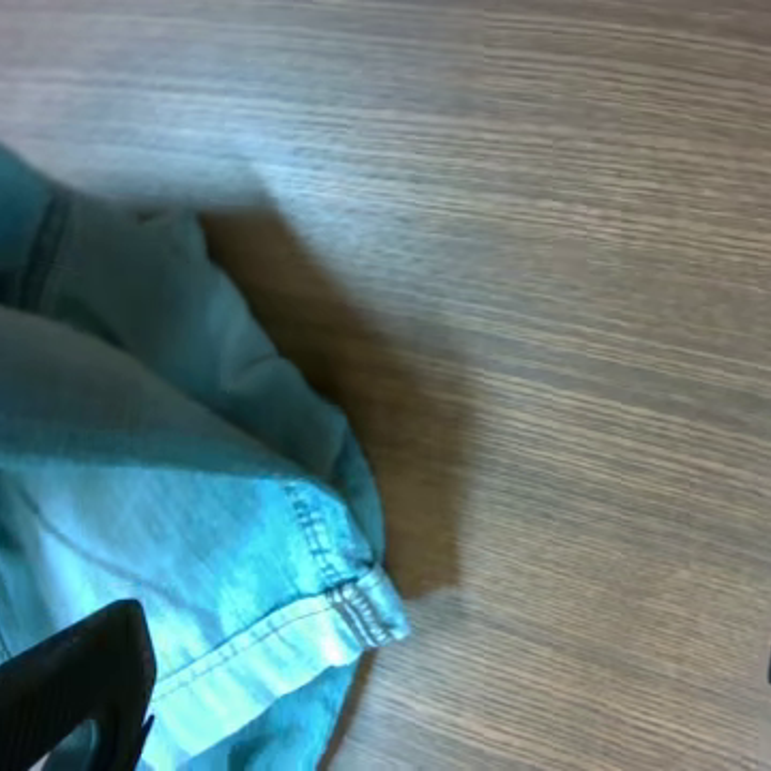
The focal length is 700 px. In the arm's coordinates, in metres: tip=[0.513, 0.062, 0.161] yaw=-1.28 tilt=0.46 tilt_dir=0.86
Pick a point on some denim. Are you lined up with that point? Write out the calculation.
Denim: pixel (58, 405)
Going straight down, the gripper lands at: (597, 457)
Offset right in the picture ≈ -0.147 m
Offset up in the picture ≈ 0.023 m
Picture right, in the arm's axes = (cos(yaw), sin(yaw)) = (cos(-1.28), sin(-1.28)) = (0.287, -0.958)
Picture up, in the arm's axes = (-sin(yaw), cos(yaw)) = (0.958, 0.287)
Move = offset right · picture right + offset up · picture up = -0.147 · (0.287, -0.958) + 0.023 · (0.958, 0.287) = (-0.020, 0.147) m
New position = tip + move = (0.513, 0.062) + (-0.020, 0.147) = (0.493, 0.209) m
Distance to move = √((-0.020)² + 0.147²) = 0.148 m
Lined up (within 0.02 m)? 0.148 ≥ 0.02, so no
